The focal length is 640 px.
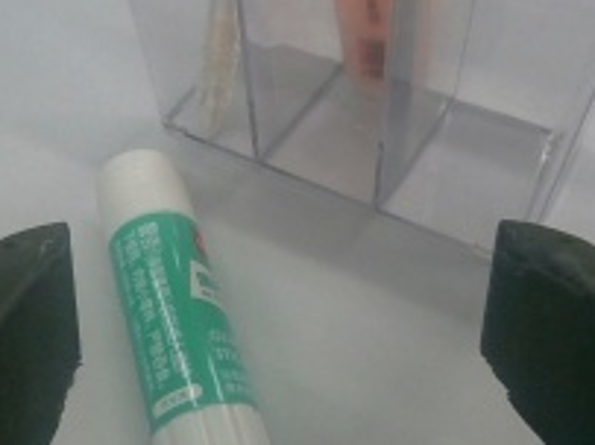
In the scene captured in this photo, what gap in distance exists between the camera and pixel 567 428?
0.277 feet

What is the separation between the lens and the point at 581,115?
14.3 centimetres

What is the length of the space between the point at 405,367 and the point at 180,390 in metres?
0.06

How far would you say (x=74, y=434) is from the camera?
15.0 cm

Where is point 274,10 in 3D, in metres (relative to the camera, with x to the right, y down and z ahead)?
(-0.006, -0.051, 0.159)

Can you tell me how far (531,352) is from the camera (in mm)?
92

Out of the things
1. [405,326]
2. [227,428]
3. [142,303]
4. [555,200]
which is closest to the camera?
[227,428]

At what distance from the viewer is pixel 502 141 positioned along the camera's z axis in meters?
0.15

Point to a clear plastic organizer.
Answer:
(379, 51)

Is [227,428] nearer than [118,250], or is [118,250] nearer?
[227,428]

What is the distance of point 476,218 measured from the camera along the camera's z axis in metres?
0.18

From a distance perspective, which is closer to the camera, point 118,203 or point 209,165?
point 118,203

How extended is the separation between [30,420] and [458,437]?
4.17 inches

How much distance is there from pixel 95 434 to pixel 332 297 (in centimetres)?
7.2

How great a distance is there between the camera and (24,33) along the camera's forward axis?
26.3 cm

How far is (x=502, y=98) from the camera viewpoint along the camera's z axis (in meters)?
0.14

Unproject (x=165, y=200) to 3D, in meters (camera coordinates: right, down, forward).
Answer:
(-0.035, -0.006, 0.167)
